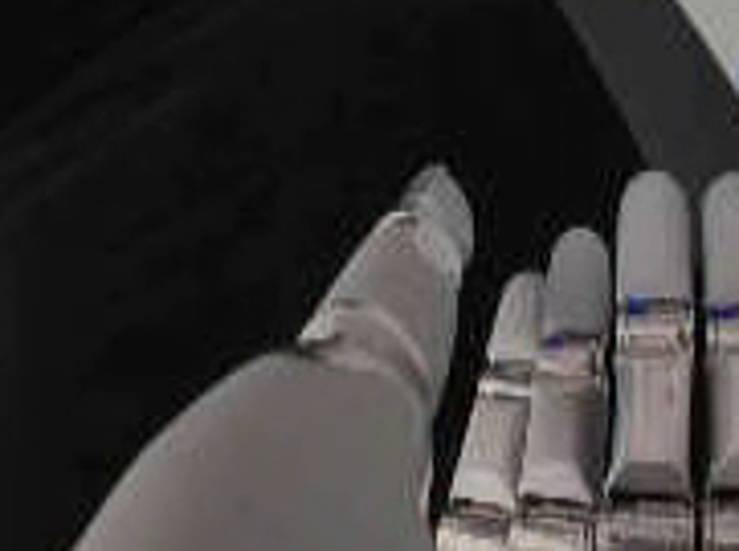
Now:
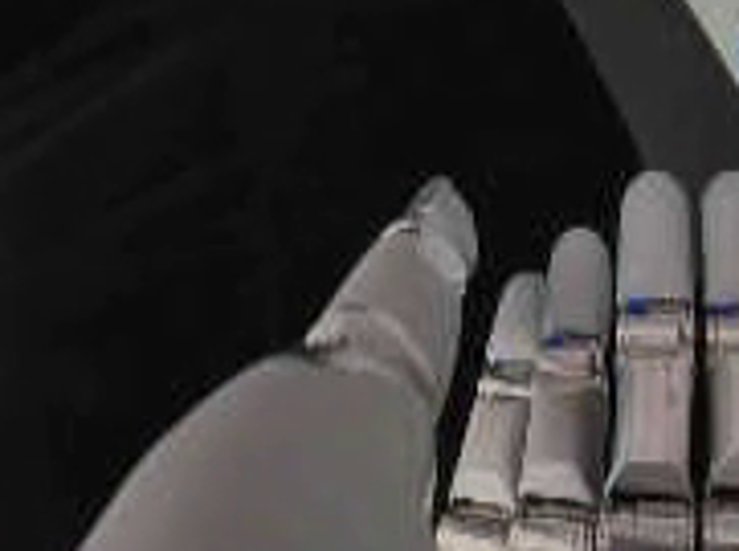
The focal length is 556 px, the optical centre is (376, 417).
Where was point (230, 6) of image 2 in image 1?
[244, 38]
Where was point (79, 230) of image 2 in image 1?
[100, 262]
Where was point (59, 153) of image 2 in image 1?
[78, 186]
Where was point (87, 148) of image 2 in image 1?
[106, 182]
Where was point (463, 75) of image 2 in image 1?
[474, 98]
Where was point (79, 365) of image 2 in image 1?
[103, 394]
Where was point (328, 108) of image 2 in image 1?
[343, 135]
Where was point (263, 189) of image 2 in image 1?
[281, 218]
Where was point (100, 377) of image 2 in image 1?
[123, 406]
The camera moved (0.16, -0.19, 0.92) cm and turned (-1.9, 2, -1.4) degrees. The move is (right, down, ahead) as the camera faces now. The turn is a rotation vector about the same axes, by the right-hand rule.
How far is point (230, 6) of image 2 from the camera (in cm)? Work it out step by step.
In image 1: (244, 38)
Lens distortion: too large to triangulate
Depth ≈ 91.5 cm
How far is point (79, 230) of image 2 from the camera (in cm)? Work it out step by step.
In image 1: (100, 262)
Lens distortion: too large to triangulate
Depth ≈ 89.3 cm
